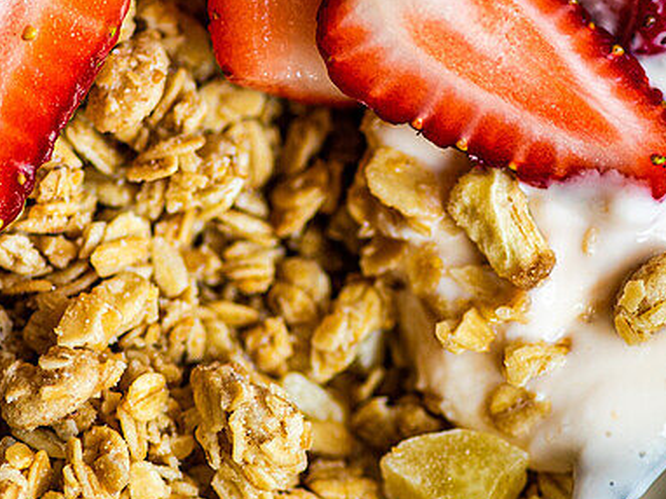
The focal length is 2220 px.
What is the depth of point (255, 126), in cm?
23.7
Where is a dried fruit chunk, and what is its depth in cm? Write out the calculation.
Location: (455, 482)
Endpoints: (380, 466), (518, 496)
Size in pixels = √((518 - 380)² + (496 - 466)²) = 141 px
Physical size ≈ 1.5 cm
Depth = focal length · physical size / size in pixels = 2220 · 1.5 / 141 = 23.6 cm
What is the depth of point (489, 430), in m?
0.232
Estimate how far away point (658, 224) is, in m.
0.226
